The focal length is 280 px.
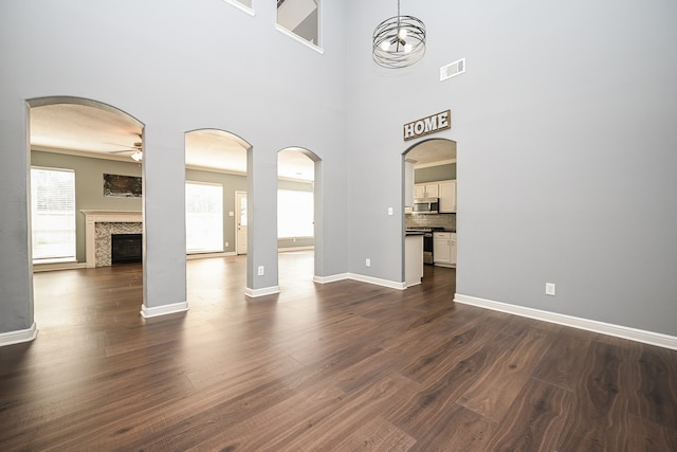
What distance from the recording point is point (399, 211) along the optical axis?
454 cm

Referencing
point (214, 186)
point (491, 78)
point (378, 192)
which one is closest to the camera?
point (491, 78)

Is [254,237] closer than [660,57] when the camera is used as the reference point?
No

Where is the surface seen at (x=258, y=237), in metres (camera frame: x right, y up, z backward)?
(-1.18, -0.17, -4.07)

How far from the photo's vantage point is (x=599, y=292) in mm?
2809

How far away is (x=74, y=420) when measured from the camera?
155 cm

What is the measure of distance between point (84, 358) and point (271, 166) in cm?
299

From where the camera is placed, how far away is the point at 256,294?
408 centimetres

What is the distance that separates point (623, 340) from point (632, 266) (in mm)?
708

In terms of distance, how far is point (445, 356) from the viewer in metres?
2.31

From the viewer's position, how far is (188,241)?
28.2 feet

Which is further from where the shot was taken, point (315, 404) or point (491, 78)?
point (491, 78)

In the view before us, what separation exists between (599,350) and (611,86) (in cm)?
252

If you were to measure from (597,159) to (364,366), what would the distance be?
10.1ft

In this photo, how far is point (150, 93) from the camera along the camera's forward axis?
10.5 feet

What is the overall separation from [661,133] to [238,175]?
9.32 meters

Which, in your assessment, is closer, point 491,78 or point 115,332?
point 115,332

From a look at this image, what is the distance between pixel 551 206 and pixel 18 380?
4.93 metres

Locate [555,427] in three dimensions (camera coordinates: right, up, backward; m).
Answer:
(1.19, -1.10, -1.52)

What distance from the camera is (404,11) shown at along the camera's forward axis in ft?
14.5

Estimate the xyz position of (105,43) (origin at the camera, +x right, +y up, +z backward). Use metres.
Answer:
(-2.46, 1.92, -2.92)

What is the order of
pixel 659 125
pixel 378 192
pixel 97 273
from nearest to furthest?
pixel 659 125, pixel 378 192, pixel 97 273

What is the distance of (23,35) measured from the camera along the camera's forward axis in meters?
2.53
